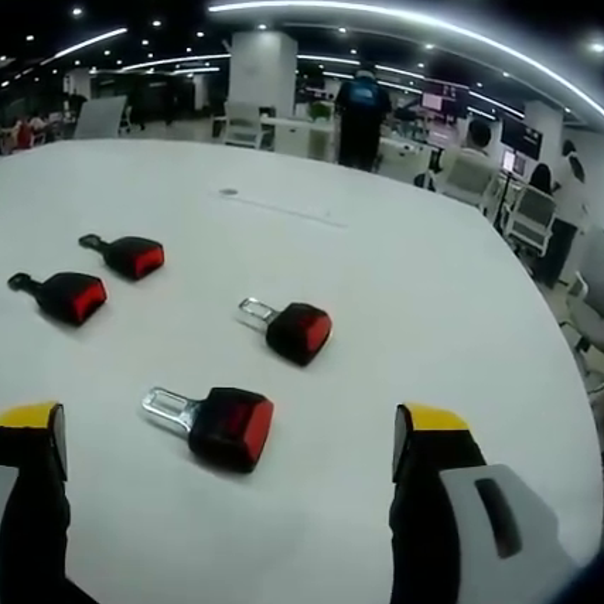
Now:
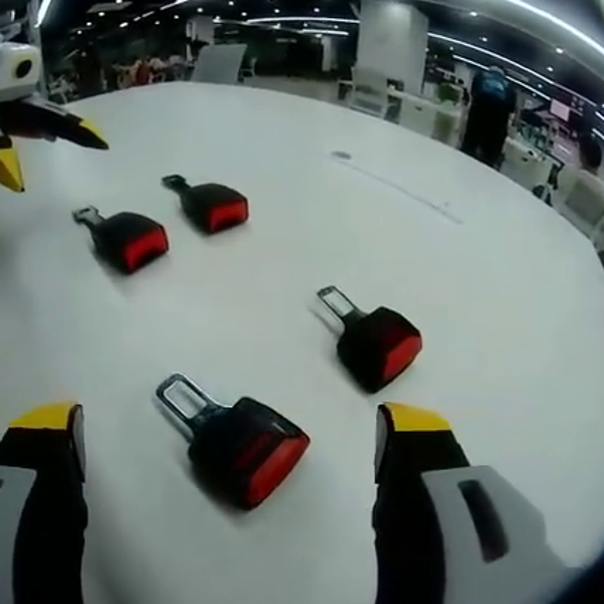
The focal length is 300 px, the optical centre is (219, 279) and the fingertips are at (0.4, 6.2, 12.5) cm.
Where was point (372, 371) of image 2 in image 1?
[298, 350]
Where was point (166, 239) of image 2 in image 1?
[103, 289]
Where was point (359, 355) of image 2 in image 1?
[285, 342]
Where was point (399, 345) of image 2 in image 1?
[313, 325]
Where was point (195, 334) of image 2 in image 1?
[154, 357]
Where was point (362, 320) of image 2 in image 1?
[279, 316]
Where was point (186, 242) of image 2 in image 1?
[118, 290]
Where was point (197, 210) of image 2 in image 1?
[120, 261]
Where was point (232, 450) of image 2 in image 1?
[220, 426]
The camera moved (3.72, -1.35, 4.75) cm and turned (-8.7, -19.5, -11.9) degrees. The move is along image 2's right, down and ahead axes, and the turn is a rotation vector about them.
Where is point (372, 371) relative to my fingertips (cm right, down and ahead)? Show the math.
Same point in image 1: (298, 350)
Lens distortion: too large to triangulate
Depth ~ 15.9 cm
Right of the camera ~ 9.3 cm
Down from the camera ~ 5.6 cm
Offset = (right, down, depth) - fingertips = (9.3, 5.6, 15.9) - (0.4, 6.2, 12.5) = (8.9, -0.6, 3.4) cm
Between the fingers? no
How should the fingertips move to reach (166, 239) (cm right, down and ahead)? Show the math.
Same point in image 1: (103, 289)
Lens distortion: too large to triangulate
Depth ~ 26.3 cm
Right of the camera = (x - centre x) * depth / focal length = (166 - 219) * 26.3 / 300 = -4.6 cm
Down from the camera = (y - centre y) * depth / focal length = (239 - 279) * 26.3 / 300 = -3.5 cm
Offset = (right, down, depth) - fingertips = (-4.6, -3.5, 26.3) - (0.4, 6.2, 12.5) = (-5.0, -9.7, 13.8) cm
Between the fingers? no
